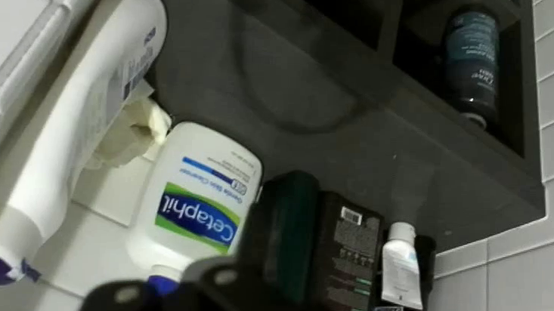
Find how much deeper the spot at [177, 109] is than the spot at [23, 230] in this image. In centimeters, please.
19 cm
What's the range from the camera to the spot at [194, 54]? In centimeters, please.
45 cm
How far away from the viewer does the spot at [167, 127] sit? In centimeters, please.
53 cm
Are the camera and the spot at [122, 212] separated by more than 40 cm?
yes
